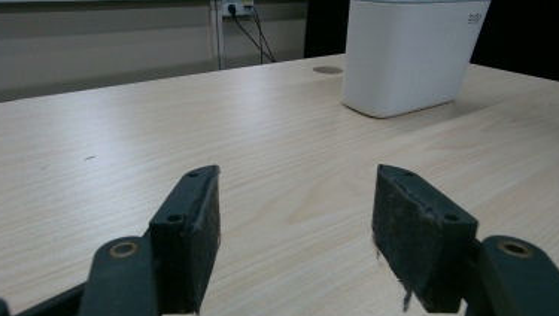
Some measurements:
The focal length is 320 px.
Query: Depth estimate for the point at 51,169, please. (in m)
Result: Estimated at 0.240 m.
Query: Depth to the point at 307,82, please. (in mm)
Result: 460 mm.
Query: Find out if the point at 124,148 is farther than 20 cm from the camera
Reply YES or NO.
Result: YES
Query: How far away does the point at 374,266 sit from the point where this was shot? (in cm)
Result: Looks like 17.0 cm.
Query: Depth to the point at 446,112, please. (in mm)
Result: 372 mm.
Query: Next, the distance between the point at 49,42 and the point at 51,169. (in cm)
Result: Best guess: 128.0 cm.
